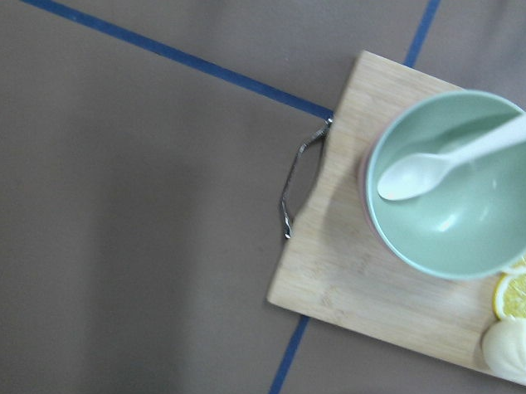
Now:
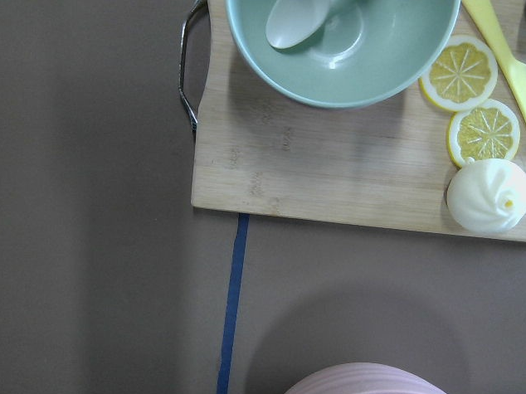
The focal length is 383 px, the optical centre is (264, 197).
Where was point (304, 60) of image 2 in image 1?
[400, 211]
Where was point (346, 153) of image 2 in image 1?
[409, 286]
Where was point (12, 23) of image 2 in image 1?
[149, 107]
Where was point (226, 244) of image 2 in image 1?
[285, 338]
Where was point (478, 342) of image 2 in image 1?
out of view
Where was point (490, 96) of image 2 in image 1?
out of view
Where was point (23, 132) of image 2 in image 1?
[133, 202]
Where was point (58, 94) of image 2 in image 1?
[174, 177]
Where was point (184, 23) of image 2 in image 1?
[302, 148]
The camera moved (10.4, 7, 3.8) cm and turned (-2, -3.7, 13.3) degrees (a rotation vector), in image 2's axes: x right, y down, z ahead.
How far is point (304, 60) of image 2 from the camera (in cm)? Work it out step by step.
Match in image 1: (400, 211)
Lens distortion: small
Without the rotation = (400, 211) rotated by (2, 3.7, -13.3) degrees = (426, 163)
Disparity in x = 426 - 304 = 122 px
Pixels from centre = 426 - 264 = 162 px
Depth = (focal length * move right - pixels from centre * move ahead) / disparity = (383 * 10.4 - 162 * 3.8) / 122 = (3983.2 - 615.6) / 122 = 3367.6 / 122 = 27.6 cm
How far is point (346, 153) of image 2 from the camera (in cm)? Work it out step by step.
Match in image 1: (409, 286)
Lens distortion: small
Without the rotation = (409, 286) rotated by (2, 3.7, -13.3) degrees = (452, 235)
Disparity in x = 452 - 346 = 106 px
Pixels from centre = 452 - 264 = 188 px
Depth = (focal length * move right - pixels from centre * move ahead) / disparity = (383 * 10.4 - 188 * 3.8) / 106 = (3983.2 - 714.4) / 106 = 3268.8 / 106 = 30.8 cm
